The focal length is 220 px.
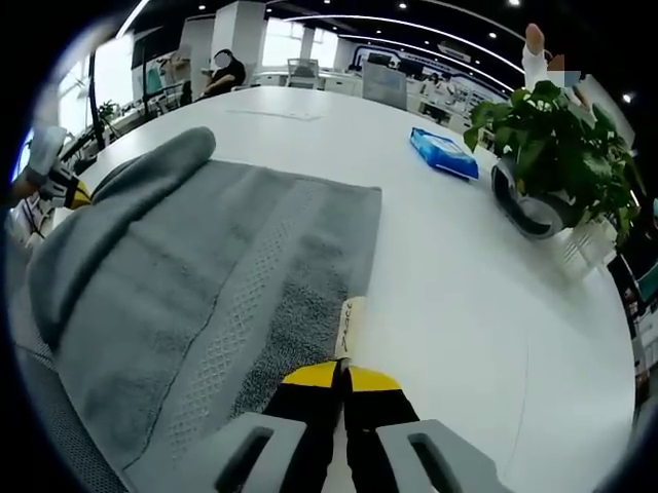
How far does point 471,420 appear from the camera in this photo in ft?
0.322

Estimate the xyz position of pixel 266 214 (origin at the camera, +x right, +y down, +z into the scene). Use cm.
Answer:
(-6.2, -4.3, 18.2)

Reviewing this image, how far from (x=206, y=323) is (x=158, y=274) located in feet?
0.206

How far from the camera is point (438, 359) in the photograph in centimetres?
12.7

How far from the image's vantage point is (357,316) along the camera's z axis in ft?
0.431

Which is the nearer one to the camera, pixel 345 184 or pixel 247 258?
pixel 247 258

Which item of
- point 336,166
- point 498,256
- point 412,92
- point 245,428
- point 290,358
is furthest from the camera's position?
point 412,92

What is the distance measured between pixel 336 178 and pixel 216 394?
0.246 meters

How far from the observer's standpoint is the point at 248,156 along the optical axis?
263mm

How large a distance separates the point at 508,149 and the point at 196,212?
0.449 meters

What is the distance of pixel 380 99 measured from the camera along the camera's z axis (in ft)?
4.176

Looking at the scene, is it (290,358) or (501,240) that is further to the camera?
(501,240)

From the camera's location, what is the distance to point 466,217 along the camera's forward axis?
9.92 inches

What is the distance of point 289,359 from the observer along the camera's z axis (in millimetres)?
110

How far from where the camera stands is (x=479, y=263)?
0.198 m

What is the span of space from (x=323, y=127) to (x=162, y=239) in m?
0.373

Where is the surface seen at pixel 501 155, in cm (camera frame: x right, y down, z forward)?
(28.5, -18.7, 26.3)

